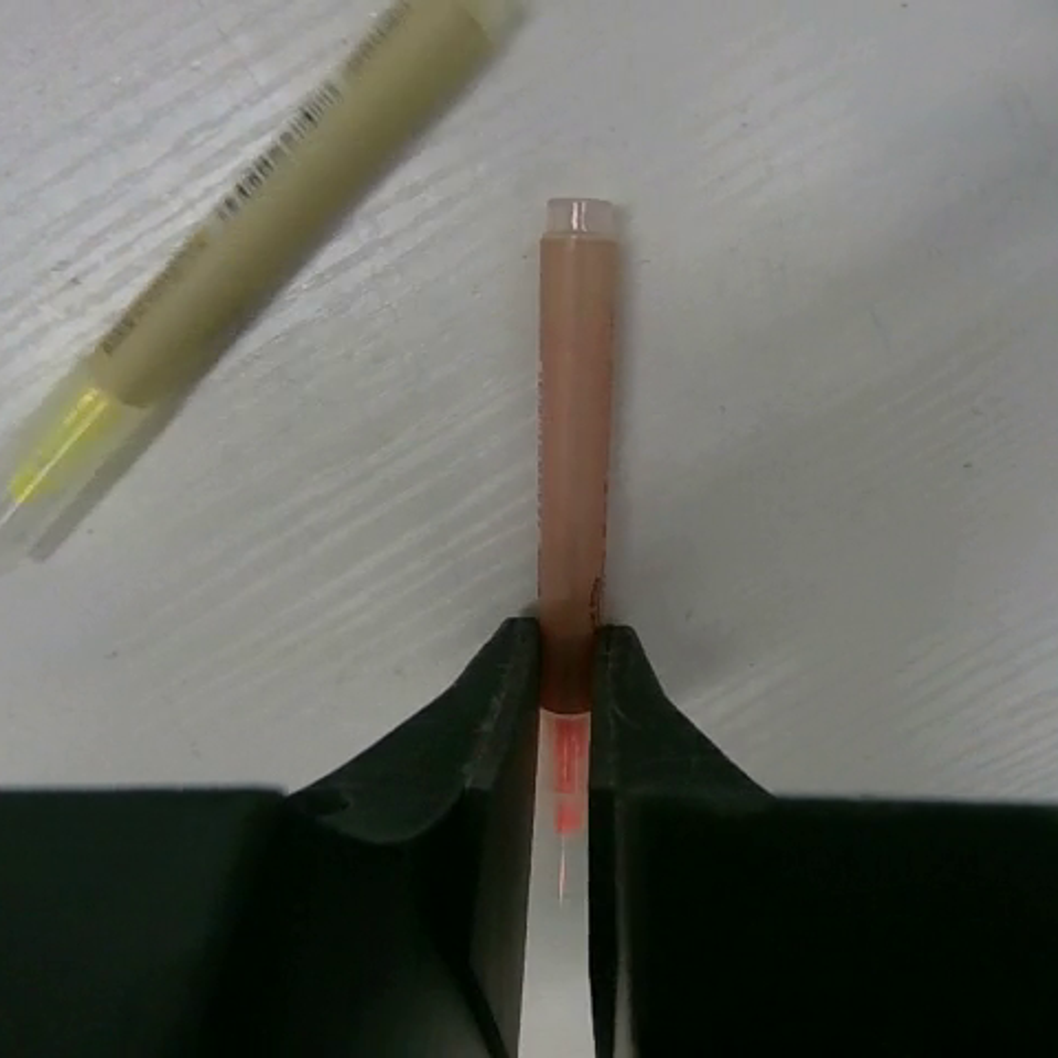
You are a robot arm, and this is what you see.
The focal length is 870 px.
From this vantage point, how far off is the thin salmon-pink pencil near column 578, row 243?
(A) 19.7 cm
(B) 7.7 cm
(C) 4.8 cm
(D) 12.3 cm
Answer:
D
Set the gripper width for the thin salmon-pink pencil near column 578, row 243: how wide is it?
Answer:
1.0 cm
What is the maximum extent of the thin salmon-pink pencil near column 578, row 243?
(A) 20.7 cm
(B) 5.6 cm
(C) 39.9 cm
(D) 10.8 cm
Answer:
D
